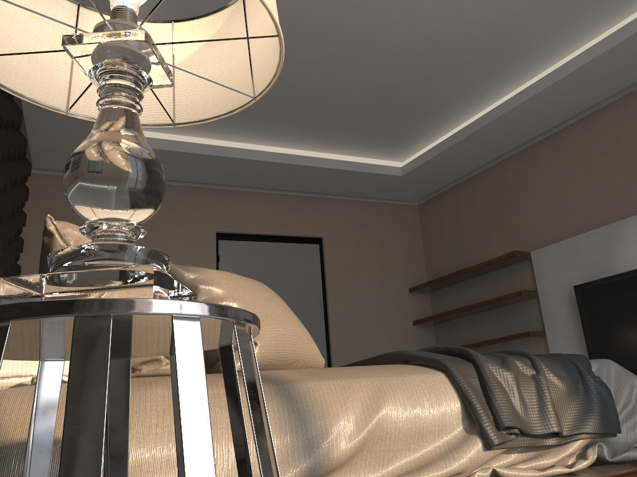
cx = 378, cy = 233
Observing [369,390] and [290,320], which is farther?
[290,320]

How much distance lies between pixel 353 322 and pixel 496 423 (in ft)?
12.2

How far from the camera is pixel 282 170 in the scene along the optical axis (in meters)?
4.69

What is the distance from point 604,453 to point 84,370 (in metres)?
1.47

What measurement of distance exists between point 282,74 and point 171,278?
10.7 feet

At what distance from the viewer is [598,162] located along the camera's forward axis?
4160mm

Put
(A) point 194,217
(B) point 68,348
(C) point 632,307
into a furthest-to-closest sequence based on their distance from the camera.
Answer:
(A) point 194,217, (C) point 632,307, (B) point 68,348

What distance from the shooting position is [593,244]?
4071mm

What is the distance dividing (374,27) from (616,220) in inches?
87.1

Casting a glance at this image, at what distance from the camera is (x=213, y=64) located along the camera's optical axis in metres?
1.03

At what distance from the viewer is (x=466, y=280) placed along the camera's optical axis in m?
5.13

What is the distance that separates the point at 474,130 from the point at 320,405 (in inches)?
135

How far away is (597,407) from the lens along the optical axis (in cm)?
159

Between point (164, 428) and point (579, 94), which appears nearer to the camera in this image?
point (164, 428)

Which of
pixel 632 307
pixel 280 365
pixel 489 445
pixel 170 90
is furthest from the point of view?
pixel 632 307

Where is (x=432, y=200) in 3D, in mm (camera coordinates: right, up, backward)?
(557, 339, -5646)

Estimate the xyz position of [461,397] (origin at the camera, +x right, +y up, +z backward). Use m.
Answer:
(0.22, -0.44, -1.47)

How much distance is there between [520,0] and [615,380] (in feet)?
7.76

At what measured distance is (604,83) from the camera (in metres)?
3.86

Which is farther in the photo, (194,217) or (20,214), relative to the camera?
(194,217)

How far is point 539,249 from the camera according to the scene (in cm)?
446

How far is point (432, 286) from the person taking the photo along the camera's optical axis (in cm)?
524

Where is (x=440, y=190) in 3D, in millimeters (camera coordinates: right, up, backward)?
(626, 435, -5569)
